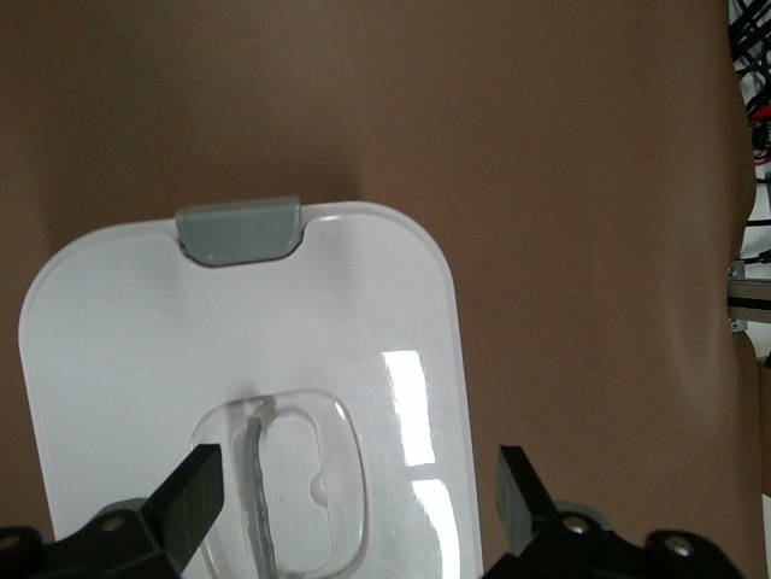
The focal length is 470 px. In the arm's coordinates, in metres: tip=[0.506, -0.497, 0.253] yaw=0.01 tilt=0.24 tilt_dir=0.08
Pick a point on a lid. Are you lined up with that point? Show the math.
Lid: at (311, 361)
Where the gripper would land: (326, 391)
Offset right in the image ≈ -0.008 m
Offset up in the image ≈ 0.018 m
Image right, in the arm's axes = (cos(yaw), sin(yaw)) = (cos(0.01), sin(0.01)) = (1.000, 0.010)
Image up, in the arm's axes = (-sin(yaw), cos(yaw)) = (-0.010, 1.000)
Move = offset right × image right + offset up × image up = -0.008 × (1.000, 0.010) + 0.018 × (-0.010, 1.000) = (-0.008, 0.018) m
Goal = tip + move = (0.506, -0.497) + (-0.008, 0.018) = (0.498, -0.479) m
Distance to move = √((-0.008)² + 0.018²) = 0.01970 m
Lined up (within 0.02 m)? 0.01970 < 0.02, so yes
